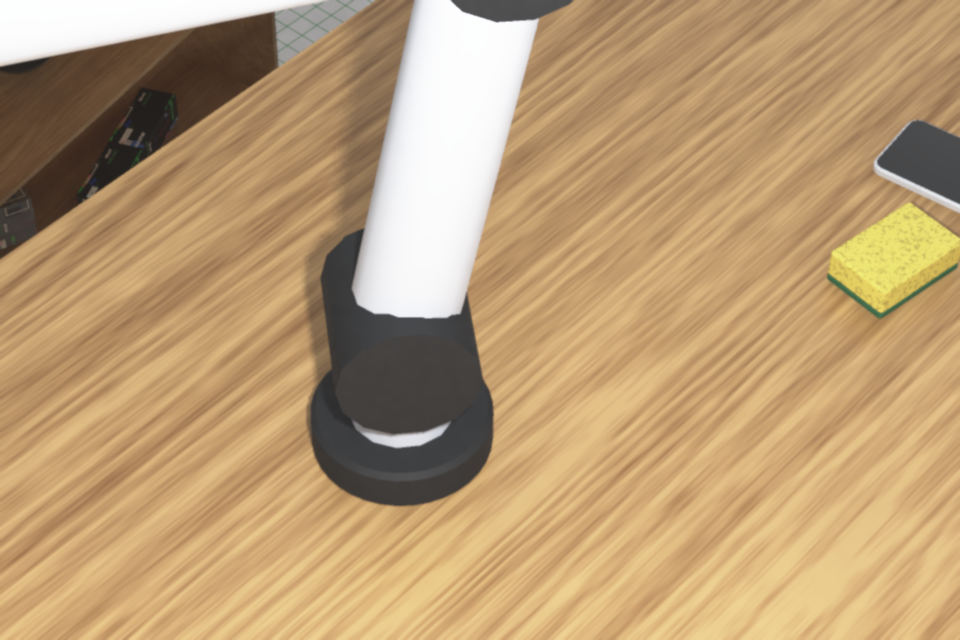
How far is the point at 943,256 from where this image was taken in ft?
5.819

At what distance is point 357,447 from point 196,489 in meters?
0.119

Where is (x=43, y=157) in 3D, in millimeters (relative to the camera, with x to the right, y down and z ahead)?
(-483, -180, 2602)

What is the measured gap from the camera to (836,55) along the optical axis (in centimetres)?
197.5

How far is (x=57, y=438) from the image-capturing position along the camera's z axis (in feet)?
5.505

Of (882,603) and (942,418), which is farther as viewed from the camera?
(942,418)

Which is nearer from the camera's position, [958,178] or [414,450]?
[414,450]

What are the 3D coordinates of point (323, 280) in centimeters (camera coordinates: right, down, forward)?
(-10.8, -2.7, 161.6)

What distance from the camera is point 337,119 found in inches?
75.35

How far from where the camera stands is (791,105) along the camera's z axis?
1.931 metres

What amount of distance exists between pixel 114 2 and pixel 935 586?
2.234 ft

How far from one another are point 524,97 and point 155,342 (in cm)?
39.2

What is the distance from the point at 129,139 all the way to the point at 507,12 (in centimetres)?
162.2

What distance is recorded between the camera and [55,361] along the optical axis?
1.729m

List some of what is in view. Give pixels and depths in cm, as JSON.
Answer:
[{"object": "sponge", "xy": [894, 260], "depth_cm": 176.6}]

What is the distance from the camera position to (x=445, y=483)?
64.11 inches

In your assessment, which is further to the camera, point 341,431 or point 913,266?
point 913,266

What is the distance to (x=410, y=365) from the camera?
1.546 m
